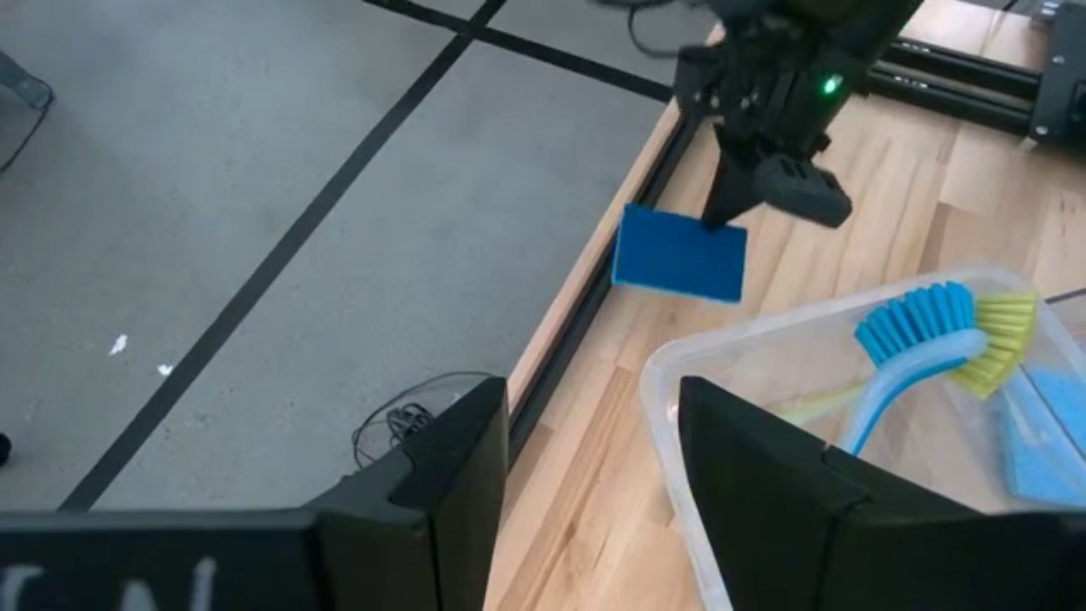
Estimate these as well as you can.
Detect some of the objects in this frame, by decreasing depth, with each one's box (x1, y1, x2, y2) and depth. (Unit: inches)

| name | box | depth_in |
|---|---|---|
| clear plastic bin | [640, 268, 1086, 611] | 18.8 |
| blue dish brush | [838, 282, 1037, 453] | 12.6 |

